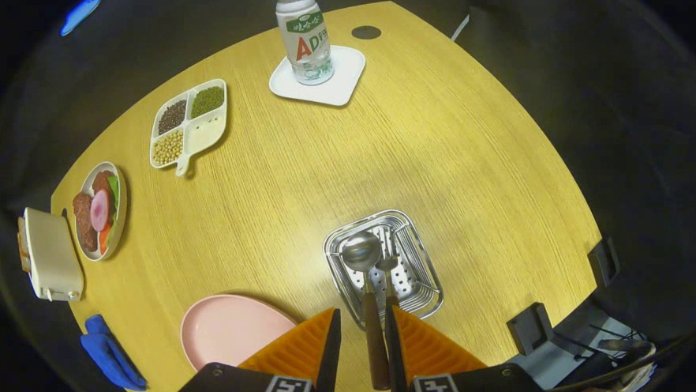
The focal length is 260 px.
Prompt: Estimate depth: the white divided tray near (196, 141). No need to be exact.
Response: Its depth is about 35 centimeters.

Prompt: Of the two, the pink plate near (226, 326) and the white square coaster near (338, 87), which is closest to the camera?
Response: Going with the pink plate.

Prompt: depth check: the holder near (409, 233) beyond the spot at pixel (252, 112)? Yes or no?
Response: No.

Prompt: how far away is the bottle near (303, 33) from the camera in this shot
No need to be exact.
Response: I'd say 27 centimeters.

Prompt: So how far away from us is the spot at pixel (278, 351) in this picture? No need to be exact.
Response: That's 9 centimeters.

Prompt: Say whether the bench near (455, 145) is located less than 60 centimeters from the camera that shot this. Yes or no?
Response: Yes.

